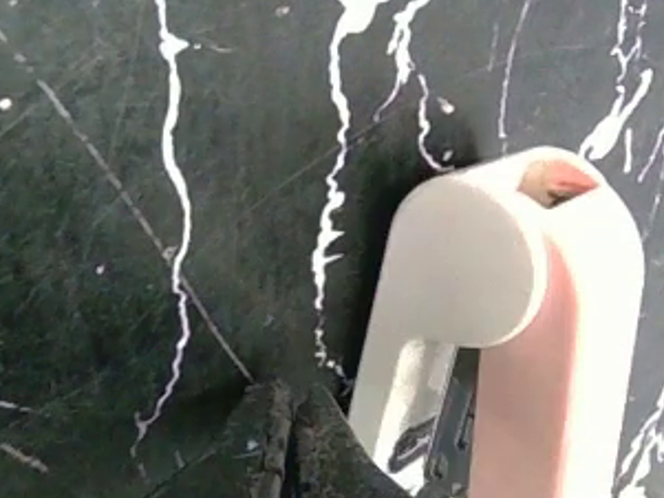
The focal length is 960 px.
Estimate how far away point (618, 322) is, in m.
0.141
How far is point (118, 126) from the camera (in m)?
0.107
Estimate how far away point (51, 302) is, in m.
0.113
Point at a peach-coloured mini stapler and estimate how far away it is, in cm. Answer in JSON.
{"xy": [510, 278], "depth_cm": 13.1}
